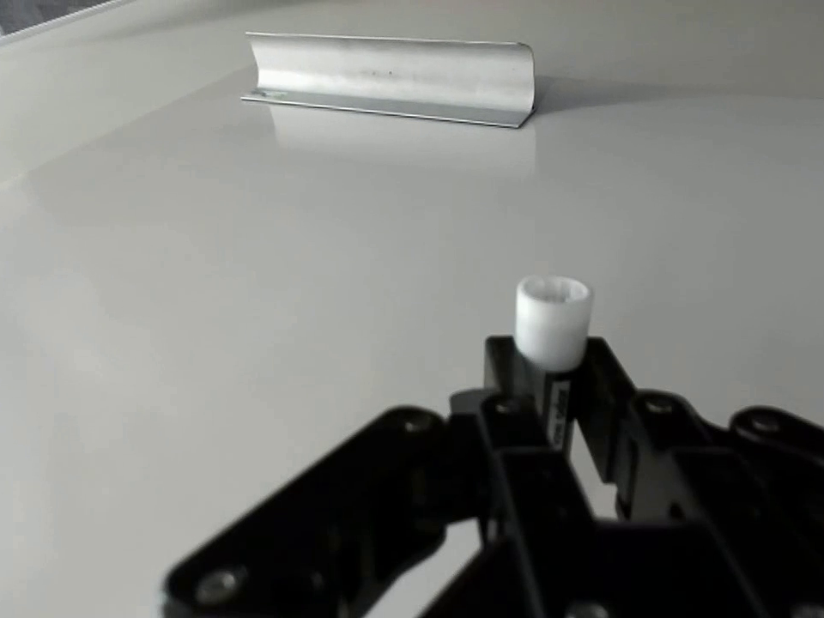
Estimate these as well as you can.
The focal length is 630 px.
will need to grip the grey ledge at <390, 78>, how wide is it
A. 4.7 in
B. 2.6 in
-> B
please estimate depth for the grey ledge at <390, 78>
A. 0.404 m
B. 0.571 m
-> B
